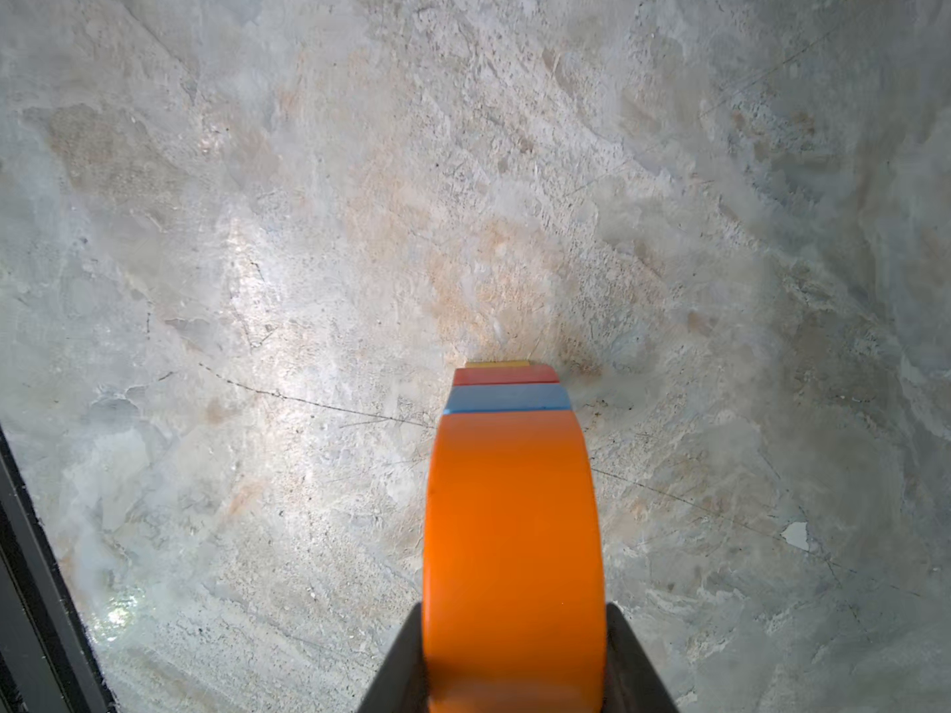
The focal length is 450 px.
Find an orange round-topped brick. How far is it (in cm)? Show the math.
Pixel: (516, 605)
Edge pixels: (423, 573), (602, 568)
Apparent span = sqrt((602 - 423)**2 + (573 - 568)**2) = 179 px
Real span ~ 3.2 cm
Depth = focal length * real span / apparent span = 450 * 3.2 / 179 = 8.0 cm
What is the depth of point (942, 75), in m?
0.215
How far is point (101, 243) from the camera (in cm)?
19.6
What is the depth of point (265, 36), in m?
0.186
